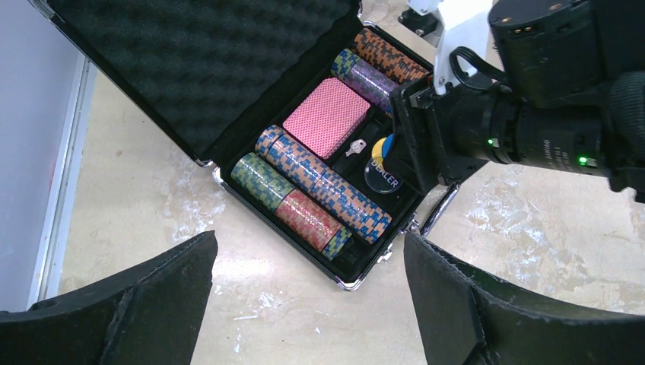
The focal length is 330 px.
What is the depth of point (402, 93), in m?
0.26
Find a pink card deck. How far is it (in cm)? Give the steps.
Pixel: (326, 118)
Edge pixels: (306, 98), (348, 135)
Apparent size = √((348 - 306)² + (135 - 98)²) = 56 px
Physical size ≈ 7.2 cm
Distance from the camera = focal length · physical size / apparent size = 330 · 7.2 / 56 = 42.4 cm
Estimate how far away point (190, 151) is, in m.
0.35
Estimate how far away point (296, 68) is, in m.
0.41
